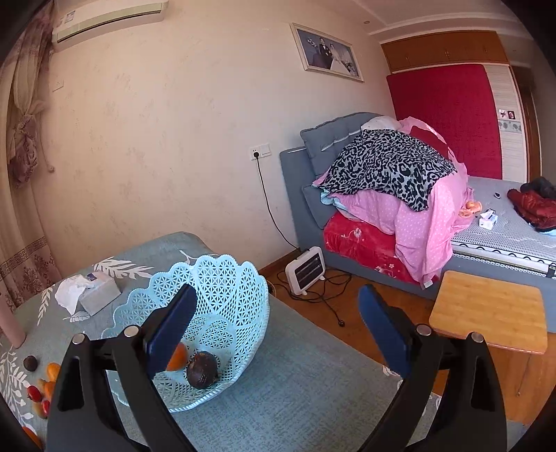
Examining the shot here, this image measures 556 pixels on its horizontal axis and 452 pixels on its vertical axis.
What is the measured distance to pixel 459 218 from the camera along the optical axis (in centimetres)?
89.8

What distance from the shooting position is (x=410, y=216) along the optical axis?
909 mm

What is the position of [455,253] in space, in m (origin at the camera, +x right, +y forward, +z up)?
(0.882, 0.769, -0.127)

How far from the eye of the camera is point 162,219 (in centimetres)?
115.2

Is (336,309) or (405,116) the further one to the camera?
(405,116)

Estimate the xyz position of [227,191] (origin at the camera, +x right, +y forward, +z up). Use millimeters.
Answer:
(-314, 1376, 242)

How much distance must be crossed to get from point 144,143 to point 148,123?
0.412 feet

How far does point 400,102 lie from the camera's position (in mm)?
2597

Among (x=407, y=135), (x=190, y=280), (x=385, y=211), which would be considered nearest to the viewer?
(x=190, y=280)

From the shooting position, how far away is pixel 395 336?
0.066 metres

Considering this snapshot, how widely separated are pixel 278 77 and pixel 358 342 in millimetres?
1919

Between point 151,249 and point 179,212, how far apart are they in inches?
30.10

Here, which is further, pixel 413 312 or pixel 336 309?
pixel 336 309

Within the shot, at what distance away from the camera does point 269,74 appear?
54.77 inches

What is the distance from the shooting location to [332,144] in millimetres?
1506

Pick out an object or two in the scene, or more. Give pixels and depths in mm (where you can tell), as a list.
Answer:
- orange [178, 358]: 174 mm
- small heater [306, 271]: 1369 mm
- basket [229, 289]: 259 mm
- wooden stool [490, 313]

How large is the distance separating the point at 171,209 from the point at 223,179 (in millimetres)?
388

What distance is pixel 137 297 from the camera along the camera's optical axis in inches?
9.62
